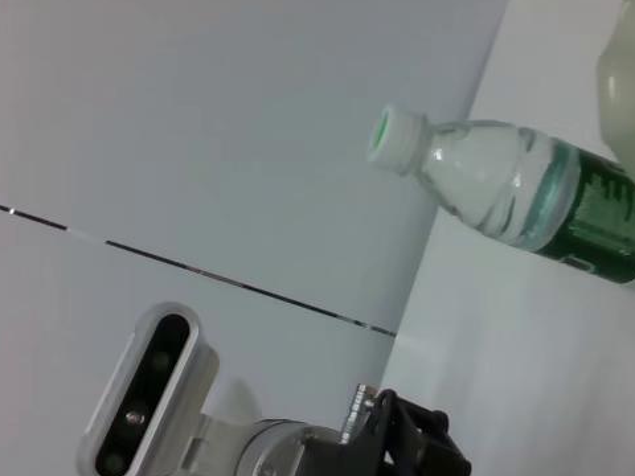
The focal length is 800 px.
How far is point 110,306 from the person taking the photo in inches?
31.83

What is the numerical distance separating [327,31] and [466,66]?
15.3 centimetres

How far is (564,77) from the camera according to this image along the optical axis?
25.17 inches

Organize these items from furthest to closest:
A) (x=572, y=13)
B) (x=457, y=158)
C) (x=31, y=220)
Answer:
(x=31, y=220) → (x=572, y=13) → (x=457, y=158)

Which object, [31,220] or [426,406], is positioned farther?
[31,220]

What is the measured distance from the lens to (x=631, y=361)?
0.431m

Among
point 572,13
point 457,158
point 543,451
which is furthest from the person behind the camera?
point 572,13

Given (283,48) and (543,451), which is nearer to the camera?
(543,451)

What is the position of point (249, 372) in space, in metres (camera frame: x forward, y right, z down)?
(0.837, -0.070, 0.139)

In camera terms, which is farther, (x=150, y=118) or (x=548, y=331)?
(x=150, y=118)

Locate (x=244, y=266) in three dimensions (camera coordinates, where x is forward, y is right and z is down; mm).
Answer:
(827, -75, 29)

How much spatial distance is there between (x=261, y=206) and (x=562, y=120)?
33.0cm

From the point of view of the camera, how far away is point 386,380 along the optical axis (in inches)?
32.08

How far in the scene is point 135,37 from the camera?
787 millimetres

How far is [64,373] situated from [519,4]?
1.918ft

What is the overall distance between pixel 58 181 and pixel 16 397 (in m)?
0.213

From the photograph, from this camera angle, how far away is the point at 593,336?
0.475m

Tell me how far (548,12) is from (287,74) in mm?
261

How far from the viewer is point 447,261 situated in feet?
2.491

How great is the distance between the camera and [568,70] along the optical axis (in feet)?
2.091

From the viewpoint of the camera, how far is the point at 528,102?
0.694 meters

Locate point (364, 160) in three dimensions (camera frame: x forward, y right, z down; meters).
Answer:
(0.837, 0.049, -0.081)

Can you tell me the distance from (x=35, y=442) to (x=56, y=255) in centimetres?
18.4
